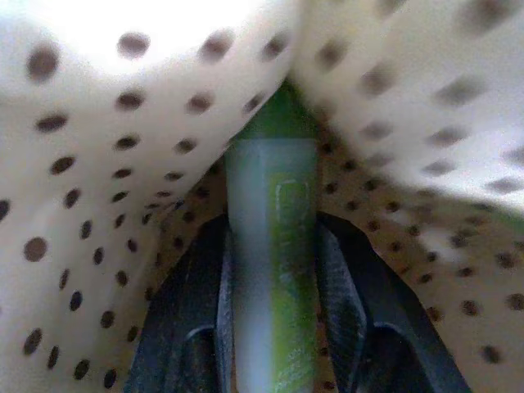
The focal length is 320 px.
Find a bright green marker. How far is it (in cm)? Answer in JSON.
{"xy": [275, 164], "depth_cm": 7.7}
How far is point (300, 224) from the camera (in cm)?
8.4
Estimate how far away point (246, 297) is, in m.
0.087
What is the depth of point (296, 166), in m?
0.079
